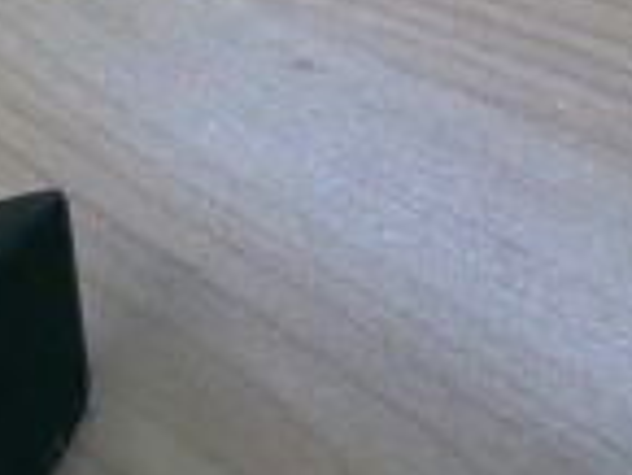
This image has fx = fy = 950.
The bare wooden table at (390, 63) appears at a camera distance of 118 millimetres.
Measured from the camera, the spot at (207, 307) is 106 millimetres away.
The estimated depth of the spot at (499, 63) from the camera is 117 millimetres.
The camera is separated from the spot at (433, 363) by 101 millimetres.
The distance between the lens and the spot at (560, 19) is 119 millimetres.
